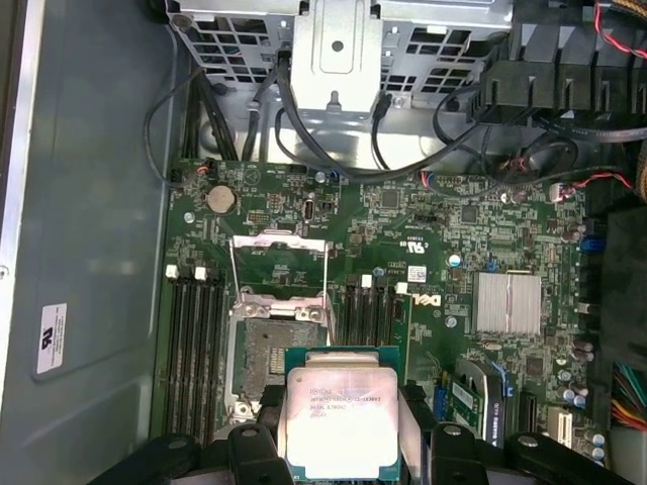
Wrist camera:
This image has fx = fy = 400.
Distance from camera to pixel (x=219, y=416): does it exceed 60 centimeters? no
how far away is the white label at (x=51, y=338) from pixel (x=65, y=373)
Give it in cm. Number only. 2.3
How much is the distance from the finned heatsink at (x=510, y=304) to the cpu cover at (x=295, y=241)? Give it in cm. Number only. 15.6
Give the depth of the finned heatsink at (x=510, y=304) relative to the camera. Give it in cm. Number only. 27.8
